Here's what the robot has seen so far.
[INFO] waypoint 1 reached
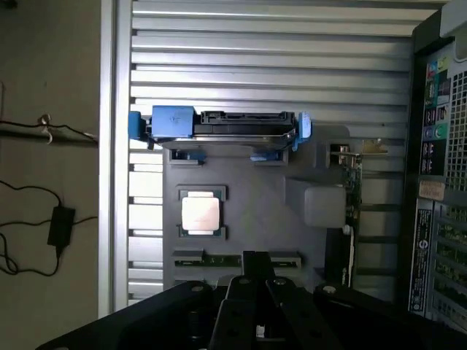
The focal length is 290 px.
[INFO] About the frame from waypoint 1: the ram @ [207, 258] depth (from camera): 334 mm
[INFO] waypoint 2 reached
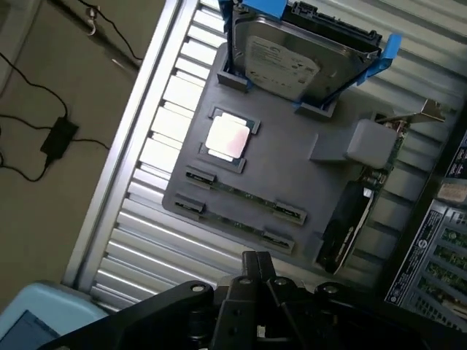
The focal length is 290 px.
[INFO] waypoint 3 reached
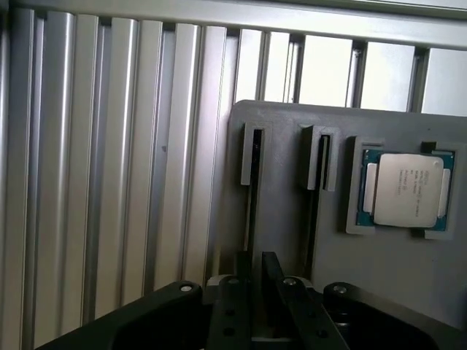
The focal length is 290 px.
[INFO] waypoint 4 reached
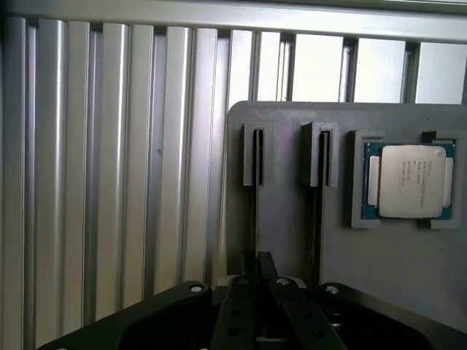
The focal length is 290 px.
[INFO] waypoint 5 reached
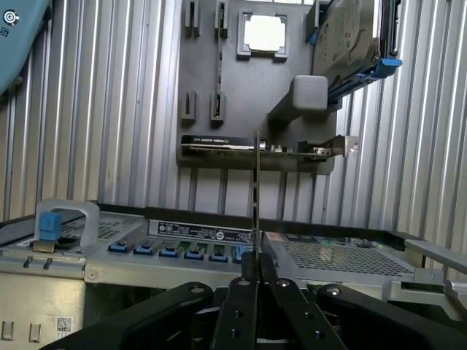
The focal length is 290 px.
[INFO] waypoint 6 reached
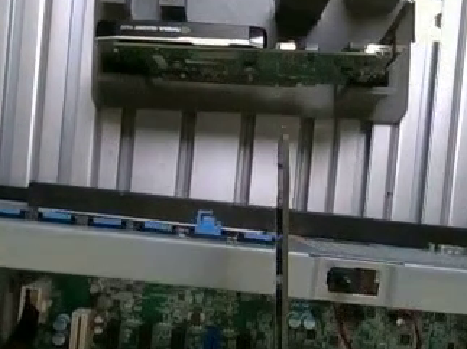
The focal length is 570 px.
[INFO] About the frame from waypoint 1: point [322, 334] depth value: 74 mm
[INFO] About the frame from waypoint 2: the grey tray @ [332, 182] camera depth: 334 mm
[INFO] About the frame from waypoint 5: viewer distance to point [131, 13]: 367 mm
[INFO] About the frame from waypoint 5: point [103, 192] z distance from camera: 373 mm
